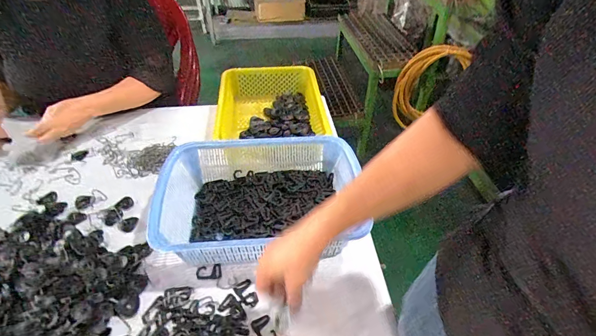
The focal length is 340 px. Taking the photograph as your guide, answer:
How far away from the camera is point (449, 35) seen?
4.393ft

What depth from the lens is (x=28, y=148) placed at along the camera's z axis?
2.593ft

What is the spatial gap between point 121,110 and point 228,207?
427 mm

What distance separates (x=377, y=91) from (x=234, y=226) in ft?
3.391

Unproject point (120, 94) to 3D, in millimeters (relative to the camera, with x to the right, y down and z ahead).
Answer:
(-430, -179, 817)

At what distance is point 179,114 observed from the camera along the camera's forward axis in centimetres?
93.5

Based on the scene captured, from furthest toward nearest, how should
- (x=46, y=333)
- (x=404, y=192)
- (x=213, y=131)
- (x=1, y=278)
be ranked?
(x=213, y=131)
(x=1, y=278)
(x=46, y=333)
(x=404, y=192)

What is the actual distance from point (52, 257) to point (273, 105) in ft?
2.038

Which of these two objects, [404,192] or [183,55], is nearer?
[404,192]

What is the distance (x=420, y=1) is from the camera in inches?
79.91

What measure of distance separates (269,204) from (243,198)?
0.191ft

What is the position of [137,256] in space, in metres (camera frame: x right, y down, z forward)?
(-0.277, 0.153, 0.580)

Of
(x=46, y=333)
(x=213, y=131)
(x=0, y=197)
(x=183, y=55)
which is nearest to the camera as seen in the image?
(x=46, y=333)

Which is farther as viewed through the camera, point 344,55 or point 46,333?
point 344,55

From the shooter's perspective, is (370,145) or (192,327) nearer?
(192,327)

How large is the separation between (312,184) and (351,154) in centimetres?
10.1

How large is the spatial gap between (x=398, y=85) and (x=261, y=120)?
762 mm

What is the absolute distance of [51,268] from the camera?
1.742 ft

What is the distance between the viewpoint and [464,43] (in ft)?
4.556

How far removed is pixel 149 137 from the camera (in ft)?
2.854

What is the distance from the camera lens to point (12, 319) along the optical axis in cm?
47.5

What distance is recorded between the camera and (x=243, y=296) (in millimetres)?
543

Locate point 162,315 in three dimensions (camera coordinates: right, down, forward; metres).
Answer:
(-0.209, 0.227, 0.519)
